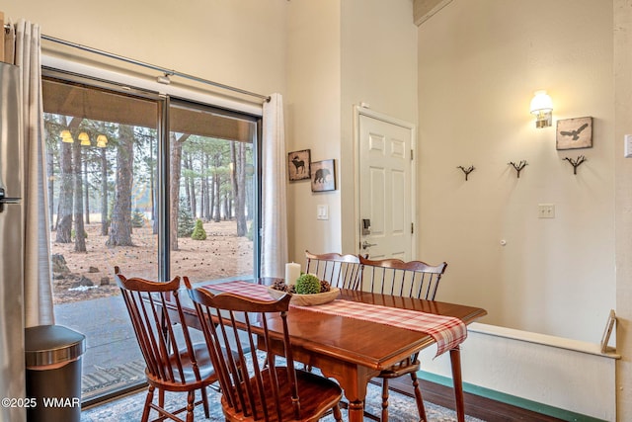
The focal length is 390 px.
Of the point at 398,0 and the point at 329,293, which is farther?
the point at 398,0

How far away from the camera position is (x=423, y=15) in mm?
3914

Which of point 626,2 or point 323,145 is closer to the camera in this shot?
point 626,2

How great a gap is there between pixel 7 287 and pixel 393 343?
1.56 metres

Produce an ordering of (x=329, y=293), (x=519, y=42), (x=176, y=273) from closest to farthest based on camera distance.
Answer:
(x=329, y=293)
(x=176, y=273)
(x=519, y=42)

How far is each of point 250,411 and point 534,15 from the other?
3.64 meters

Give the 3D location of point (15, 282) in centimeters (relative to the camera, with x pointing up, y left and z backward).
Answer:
(-30, 126, -165)

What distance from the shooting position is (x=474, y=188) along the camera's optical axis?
363 cm

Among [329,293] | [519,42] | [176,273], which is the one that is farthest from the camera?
[519,42]

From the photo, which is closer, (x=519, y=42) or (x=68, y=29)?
(x=68, y=29)

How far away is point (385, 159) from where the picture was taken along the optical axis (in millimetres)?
3586

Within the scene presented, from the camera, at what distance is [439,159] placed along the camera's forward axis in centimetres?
387

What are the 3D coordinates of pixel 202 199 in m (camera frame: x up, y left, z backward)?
(0.09, 0.86, -3.01)

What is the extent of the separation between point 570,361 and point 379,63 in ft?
8.75

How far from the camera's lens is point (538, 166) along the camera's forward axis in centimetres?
324

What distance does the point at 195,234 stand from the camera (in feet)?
9.69

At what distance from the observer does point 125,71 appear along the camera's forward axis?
98.2 inches

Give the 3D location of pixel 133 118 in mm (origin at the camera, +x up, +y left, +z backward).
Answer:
(612, 1201, -2596)

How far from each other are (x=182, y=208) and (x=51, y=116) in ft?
3.19

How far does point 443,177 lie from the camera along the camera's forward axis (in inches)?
151

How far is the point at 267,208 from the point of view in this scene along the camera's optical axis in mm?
3195

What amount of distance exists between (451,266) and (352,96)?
6.16ft

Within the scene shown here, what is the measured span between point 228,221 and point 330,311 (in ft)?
5.58
